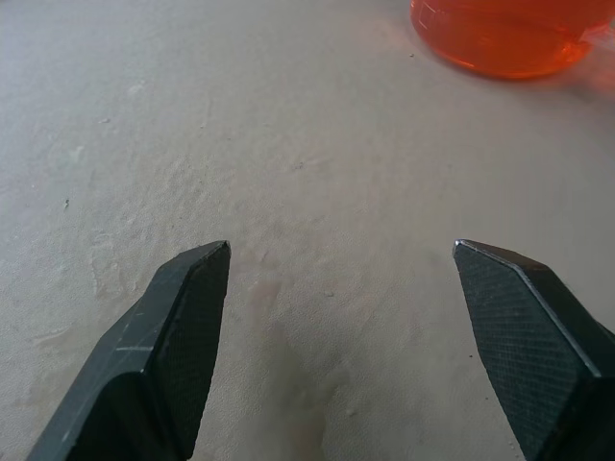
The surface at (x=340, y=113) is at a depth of 15.9 centimeters.
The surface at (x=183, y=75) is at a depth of 16.9 centimeters.
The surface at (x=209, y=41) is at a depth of 18.2 centimeters.
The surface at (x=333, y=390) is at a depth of 10.0 centimeters.
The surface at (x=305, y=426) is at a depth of 9.5 centimeters.
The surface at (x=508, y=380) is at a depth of 7.6 centimeters.
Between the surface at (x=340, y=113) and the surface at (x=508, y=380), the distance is 11.8 centimeters.
